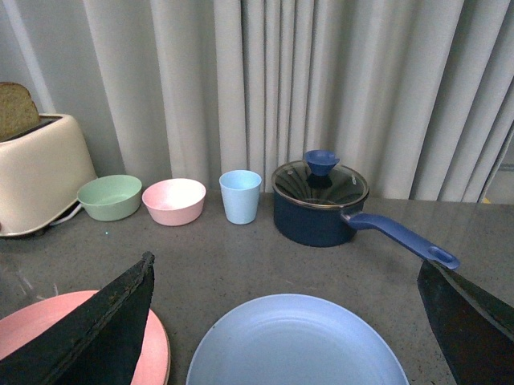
Along the tool axis, the pink plate at (26, 324) sits beyond the tool tip by 17 cm.
The long handle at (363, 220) lies to the gripper's right.
The range from the camera to the long handle is 47 cm.
For the fingers to line up with the pink plate at (26, 324), the hand should shift 28 cm left.
In the end effector's frame, the pink plate at (26, 324)'s up/down displacement from the approach line is 25 cm down.
